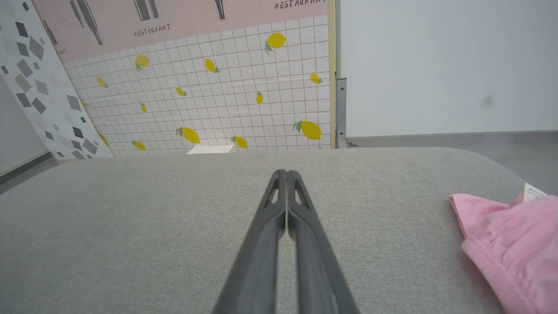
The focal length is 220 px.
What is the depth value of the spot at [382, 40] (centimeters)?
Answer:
The estimated depth of the spot at [382, 40] from the camera is 77.5 cm.
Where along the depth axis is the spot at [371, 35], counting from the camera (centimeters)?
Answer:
Along the camera's viewing axis, the spot at [371, 35] is 77.4 cm out.
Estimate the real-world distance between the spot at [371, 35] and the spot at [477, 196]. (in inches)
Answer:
The vector from the spot at [371, 35] to the spot at [477, 196] has a length of 28.1 in.
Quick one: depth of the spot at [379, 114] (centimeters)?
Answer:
The spot at [379, 114] sits 90.6 cm from the camera.
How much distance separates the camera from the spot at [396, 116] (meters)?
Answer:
Seen from the camera, the spot at [396, 116] lies at a depth of 0.897 m.
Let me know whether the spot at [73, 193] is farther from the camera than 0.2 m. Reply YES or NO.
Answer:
YES.
